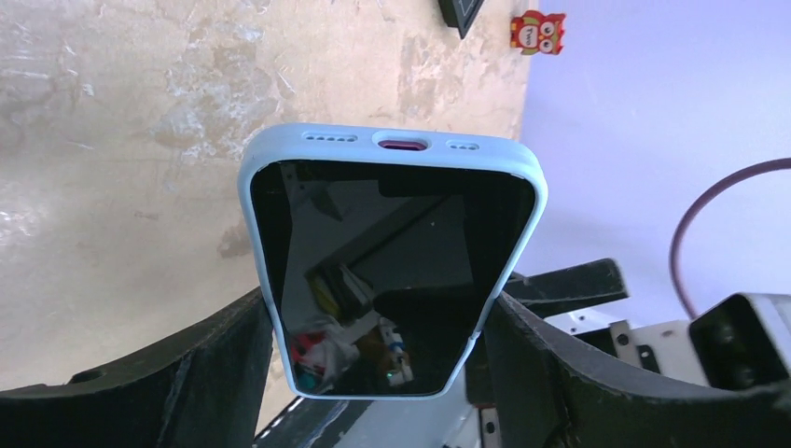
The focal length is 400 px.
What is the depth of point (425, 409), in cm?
69.2
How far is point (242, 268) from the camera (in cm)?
27.9
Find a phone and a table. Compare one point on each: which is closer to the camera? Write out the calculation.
Phone: at (392, 280), depth ≈ 12.1 cm
Table: at (121, 140), depth ≈ 19.2 cm
Comparison: 12.1 < 19.2
Closer to the camera: phone
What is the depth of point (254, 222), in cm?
9.7
